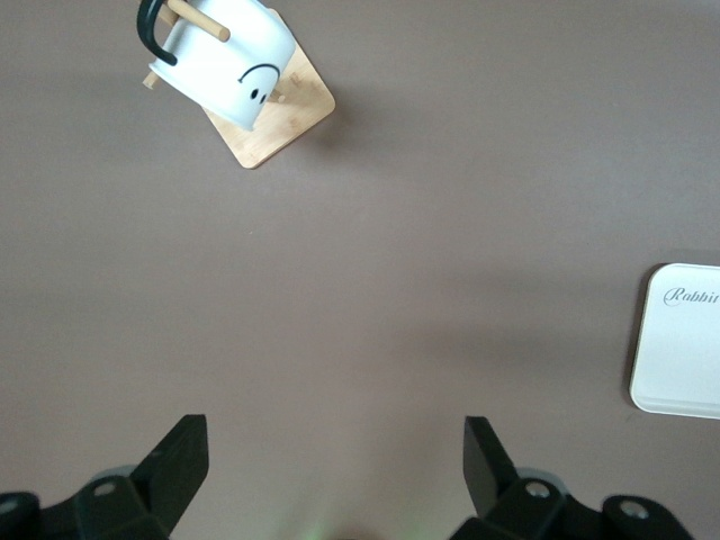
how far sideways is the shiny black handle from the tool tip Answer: Left 5.5 in.
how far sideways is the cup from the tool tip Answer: Left 3.6 in.
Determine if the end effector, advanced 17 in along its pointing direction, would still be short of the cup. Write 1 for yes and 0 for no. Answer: 0
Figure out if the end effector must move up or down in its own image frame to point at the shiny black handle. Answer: Up.
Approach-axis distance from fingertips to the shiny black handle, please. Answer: 6.2 in.
